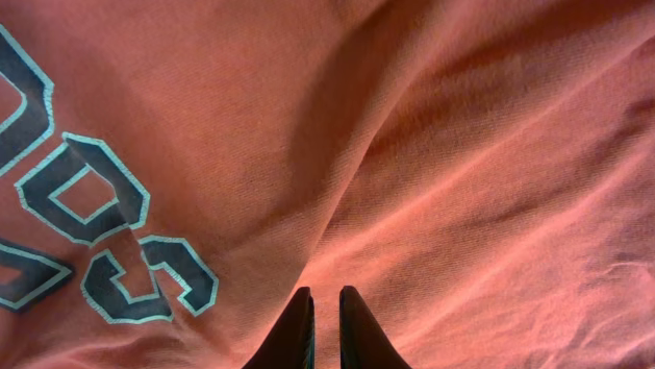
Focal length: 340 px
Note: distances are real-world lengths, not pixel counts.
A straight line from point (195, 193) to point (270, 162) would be 2.7 cm long.
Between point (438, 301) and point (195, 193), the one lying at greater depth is point (438, 301).
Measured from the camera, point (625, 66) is 10.1 cm away.
